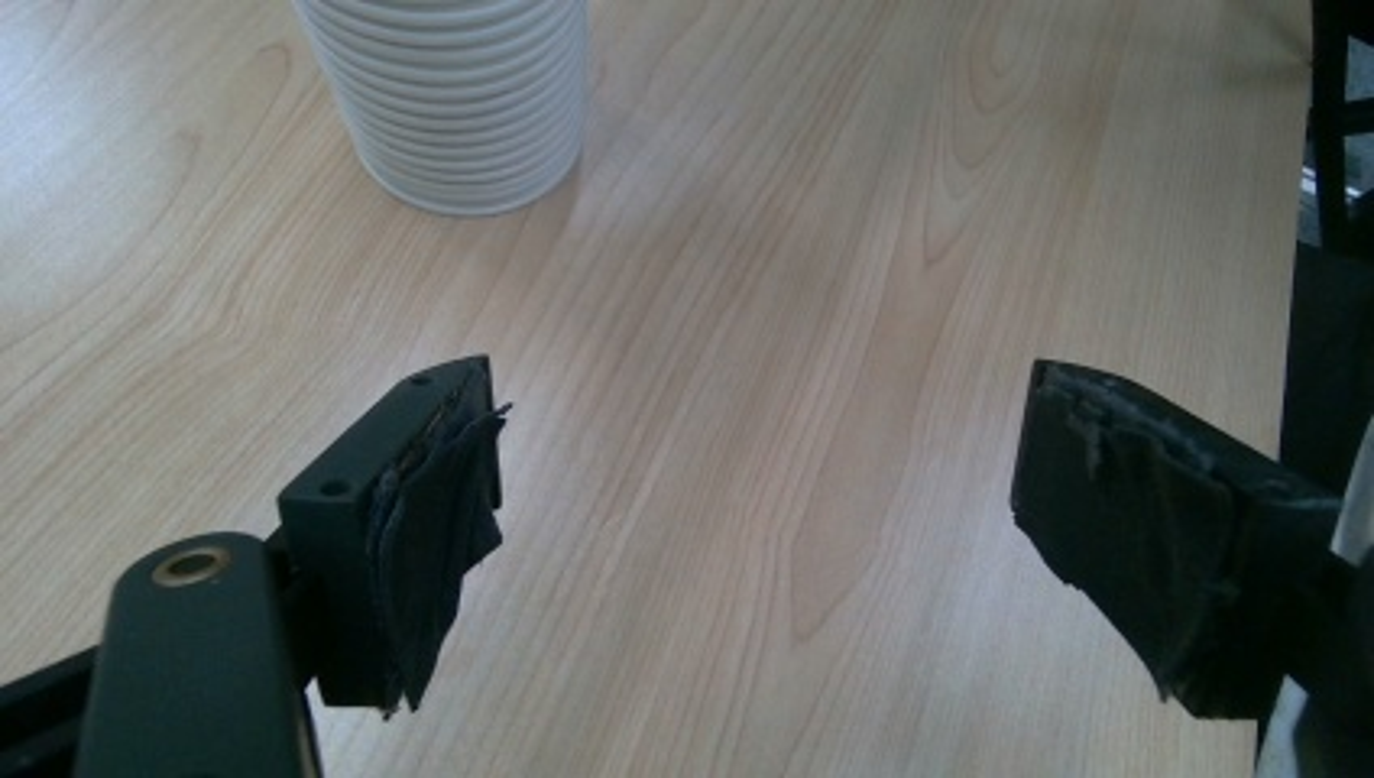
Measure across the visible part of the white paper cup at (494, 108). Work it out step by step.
Actual size ≈ 6.6 cm
Endpoints: (338, 108), (584, 108)
Apparent size = 584 − 338 = 246 px
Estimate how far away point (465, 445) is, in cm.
8.1
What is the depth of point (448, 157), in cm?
19.1
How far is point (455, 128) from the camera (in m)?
0.181
